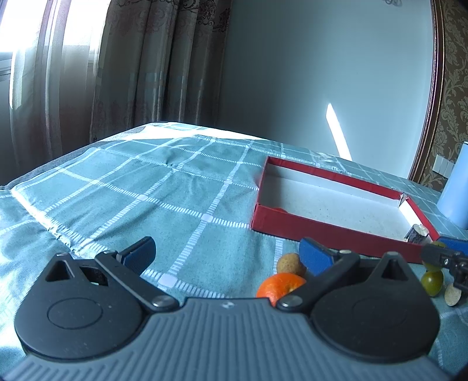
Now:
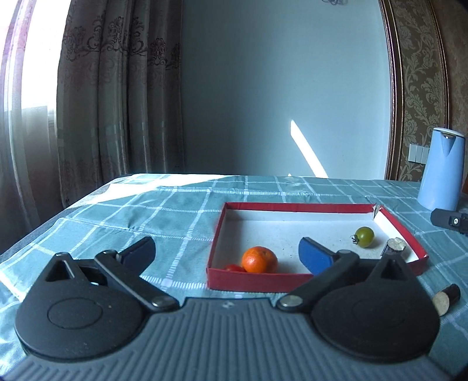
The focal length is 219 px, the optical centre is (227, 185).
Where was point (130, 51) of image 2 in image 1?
[181, 7]
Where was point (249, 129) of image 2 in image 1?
[286, 103]
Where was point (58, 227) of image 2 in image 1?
[88, 155]
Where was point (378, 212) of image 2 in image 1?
[404, 201]
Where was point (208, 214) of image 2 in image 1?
[248, 166]
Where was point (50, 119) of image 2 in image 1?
[90, 58]
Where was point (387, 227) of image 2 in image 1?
[411, 216]
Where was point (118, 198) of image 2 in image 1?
[154, 139]
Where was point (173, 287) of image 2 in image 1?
[213, 222]
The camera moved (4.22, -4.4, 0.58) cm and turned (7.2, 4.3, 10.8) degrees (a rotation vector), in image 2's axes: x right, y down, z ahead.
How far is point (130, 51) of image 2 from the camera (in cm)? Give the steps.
Match in image 1: (181, 7)
Lens distortion: too large to triangulate
Depth ≈ 82.2 cm
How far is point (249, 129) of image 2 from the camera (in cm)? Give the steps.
Match in image 1: (286, 103)
Lens distortion: too large to triangulate
Depth ≈ 120.5 cm
